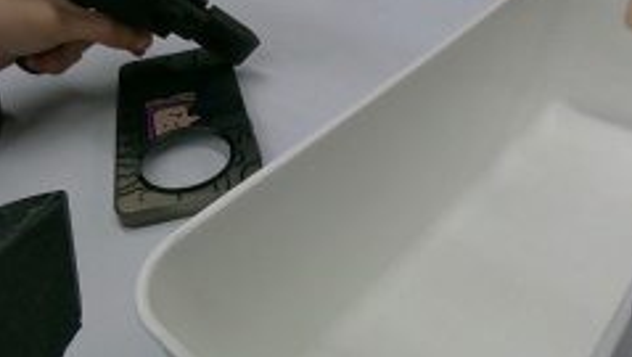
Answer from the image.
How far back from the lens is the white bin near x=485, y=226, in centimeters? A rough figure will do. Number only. 27
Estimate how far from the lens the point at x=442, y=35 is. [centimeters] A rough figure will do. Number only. 42
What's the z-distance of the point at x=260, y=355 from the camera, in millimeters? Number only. 198
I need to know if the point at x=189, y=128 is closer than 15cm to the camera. no
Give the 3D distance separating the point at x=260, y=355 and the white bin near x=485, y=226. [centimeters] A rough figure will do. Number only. 13
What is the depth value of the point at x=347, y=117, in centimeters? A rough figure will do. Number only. 18
